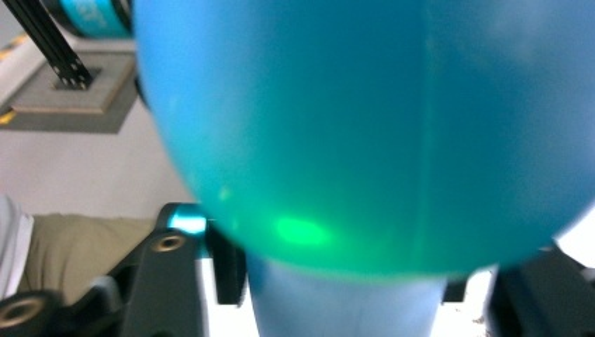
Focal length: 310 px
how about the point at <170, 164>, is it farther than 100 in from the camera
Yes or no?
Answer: No
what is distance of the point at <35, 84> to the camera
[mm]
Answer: ~1461 mm
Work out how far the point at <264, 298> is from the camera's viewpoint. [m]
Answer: ~0.079 m
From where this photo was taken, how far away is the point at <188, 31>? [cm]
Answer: ~4.6 cm
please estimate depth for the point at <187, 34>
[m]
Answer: ~0.046 m
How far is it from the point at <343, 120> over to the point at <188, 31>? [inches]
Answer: ~1.1 in
